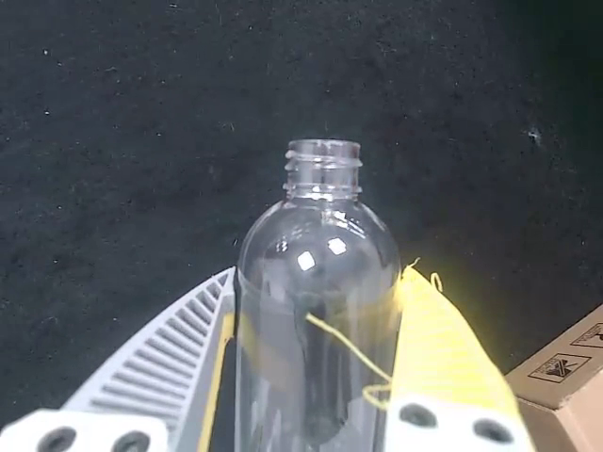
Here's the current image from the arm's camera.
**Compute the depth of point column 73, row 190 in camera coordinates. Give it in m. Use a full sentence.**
From where the picture was taken, point column 73, row 190 is about 0.233 m away.

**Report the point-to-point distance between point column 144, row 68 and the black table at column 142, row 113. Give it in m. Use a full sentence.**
A straight line from point column 144, row 68 to the black table at column 142, row 113 would be 0.028 m long.

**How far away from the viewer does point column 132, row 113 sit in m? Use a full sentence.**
Point column 132, row 113 lies at roughly 0.246 m from the camera.

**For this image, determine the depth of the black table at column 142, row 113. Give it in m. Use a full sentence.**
The estimated depth of the black table at column 142, row 113 from the camera is 0.247 m.

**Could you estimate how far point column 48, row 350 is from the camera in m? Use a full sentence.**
The distance from the camera to point column 48, row 350 comes out to 0.215 m.

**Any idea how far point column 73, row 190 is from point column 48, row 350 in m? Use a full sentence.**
The 3D distance between point column 73, row 190 and point column 48, row 350 comes to 0.083 m.

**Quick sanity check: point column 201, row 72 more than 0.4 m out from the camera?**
No

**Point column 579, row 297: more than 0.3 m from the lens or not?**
No

